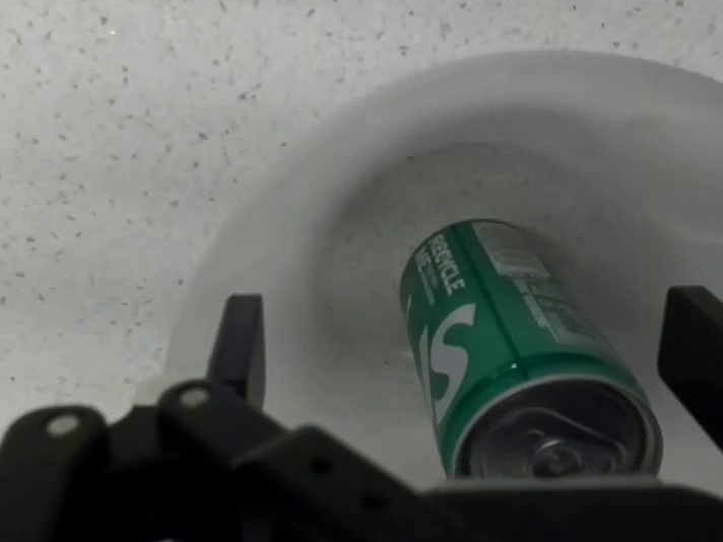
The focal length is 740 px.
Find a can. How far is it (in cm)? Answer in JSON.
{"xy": [535, 399], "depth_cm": 18.0}
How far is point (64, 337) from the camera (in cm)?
29.4
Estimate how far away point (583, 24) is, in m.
0.253
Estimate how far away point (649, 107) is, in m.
0.192
